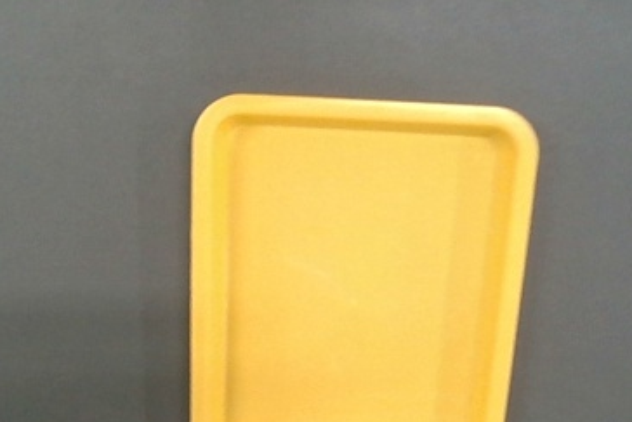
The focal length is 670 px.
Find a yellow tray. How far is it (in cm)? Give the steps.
Pixel: (360, 311)
Opposite edges: (190, 288), (520, 306)
Size in pixels = sqrt((520 - 190)^2 + (306 - 288)^2) = 330 px
Real size: about 26.6 cm
Distance from the camera = focal length * real size / size in pixels = 670 * 26.6 / 330 = 54.0 cm
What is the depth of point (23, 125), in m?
0.548
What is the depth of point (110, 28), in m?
0.526
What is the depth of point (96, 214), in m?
0.563
